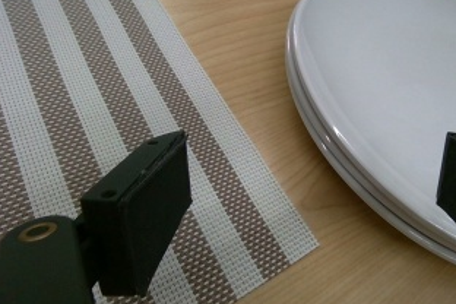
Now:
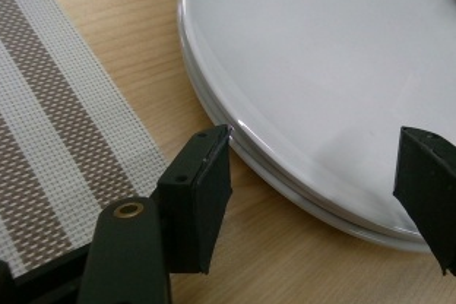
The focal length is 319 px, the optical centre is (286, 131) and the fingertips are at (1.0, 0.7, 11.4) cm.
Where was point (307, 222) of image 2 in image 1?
[396, 243]
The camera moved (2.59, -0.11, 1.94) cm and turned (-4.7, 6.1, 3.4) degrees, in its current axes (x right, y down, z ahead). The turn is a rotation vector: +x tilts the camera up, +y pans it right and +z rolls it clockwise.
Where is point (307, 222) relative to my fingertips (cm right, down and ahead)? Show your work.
Match in image 1: (396, 243)
Lens distortion: small
Without the rotation = (396, 243) rotated by (4.7, -6.1, -3.4) degrees = (362, 206)
Parallax in x = 362 - 307 = 55 px
Pixels from centre = 362 - 286 = 76 px
Depth = (focal length * move right - pixels from centre * move ahead) / parallax = (319 * 2.59 - 76 * 1.94) / 55 = (826.21 - 147.44) / 55 = 678.77 / 55 = 12.3 cm
Right of the camera = (x - centre x) * depth / focal length = (307 - 286) * 12.3 / 319 = 0.8 cm
Down from the camera = (y - centre y) * depth / focal length = (222 - 131) * 12.3 / 319 = 3.5 cm
Offset = (right, down, depth) - fingertips = (0.8, 3.5, 12.3) - (1.0, 0.7, 11.4) = (-0.2, 2.8, 0.9) cm
Would the fingertips close on that exact spot? no
